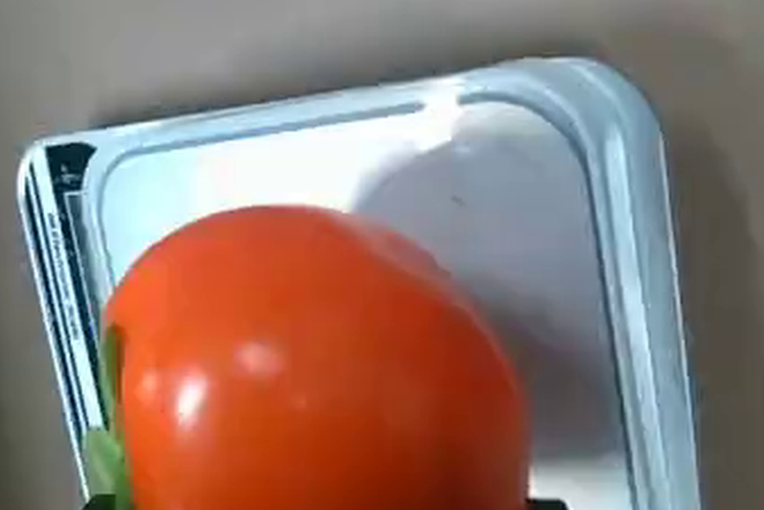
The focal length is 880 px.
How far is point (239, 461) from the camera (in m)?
0.119
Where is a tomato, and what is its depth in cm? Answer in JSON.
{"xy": [325, 422], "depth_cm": 12.0}
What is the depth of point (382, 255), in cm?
13.7
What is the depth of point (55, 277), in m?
0.269
